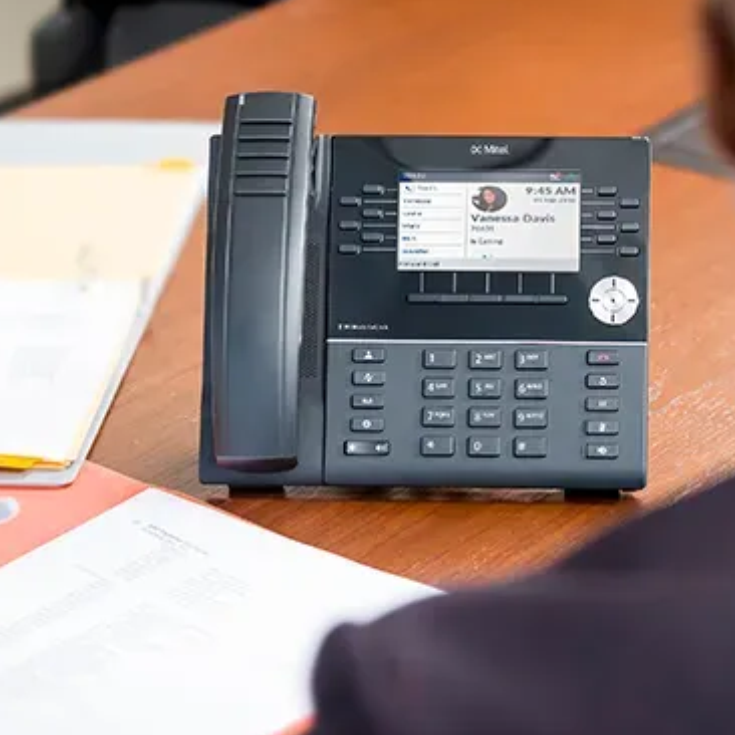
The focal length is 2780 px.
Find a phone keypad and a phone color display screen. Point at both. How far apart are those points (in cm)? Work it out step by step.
Phone keypad: pixel (486, 402), depth ≈ 142.8 cm
Phone color display screen: pixel (488, 221), depth ≈ 144.2 cm
Offset across the image ≈ 9.3 cm
Depth offset = 144.2 - 142.8 = 1.4 cm
Distance = √(offset across the image² + depth offset²) = √(9.3² + 1.4²) = 9.4 cm
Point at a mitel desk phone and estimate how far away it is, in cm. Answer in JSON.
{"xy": [424, 306], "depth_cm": 144.1}
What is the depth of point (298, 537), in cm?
140.3
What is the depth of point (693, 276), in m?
1.659
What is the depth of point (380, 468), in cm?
142.6
